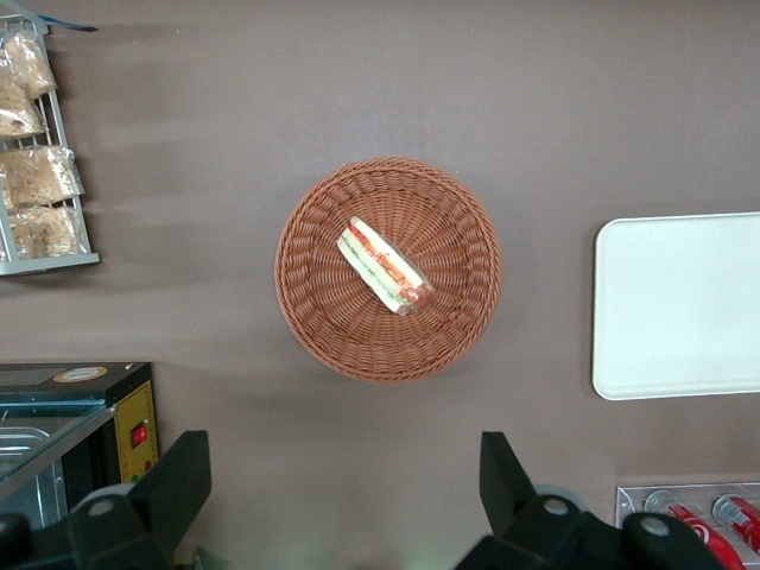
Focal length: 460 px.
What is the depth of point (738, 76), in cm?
59.2
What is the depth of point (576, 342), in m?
0.642
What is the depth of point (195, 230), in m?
0.609
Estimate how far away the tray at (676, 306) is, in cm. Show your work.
True span ≈ 25.2 cm
Edge pixels: (676, 217), (676, 396)
Apparent span = 396 - 217 = 179 px
Distance = focal length × true span / apparent span = 460 × 25.2 / 179 = 64.8 cm
